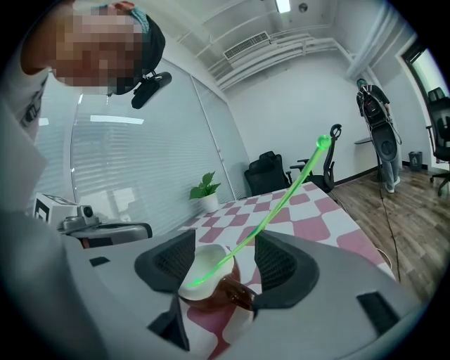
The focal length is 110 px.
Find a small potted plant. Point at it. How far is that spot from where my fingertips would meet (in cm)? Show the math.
Where the fingertips would meet: at (217, 226), depth ~ 10.7 cm
Small potted plant: at (205, 193), depth ~ 61.0 cm
Ahead = object depth - fingertip depth = 61.0 - 10.7 = 50.3 cm
Right of the fingertips ~ -10.2 cm
Down from the fingertips ~ 4.5 cm
Straight-line distance = sqrt(ahead**2 + right**2 + down**2) = sqrt(50.3**2 + (-10.2)**2 + 4.5**2) = 51.5 cm
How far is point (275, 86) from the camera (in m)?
1.695
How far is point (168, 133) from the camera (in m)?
0.636
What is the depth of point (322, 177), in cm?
126.3
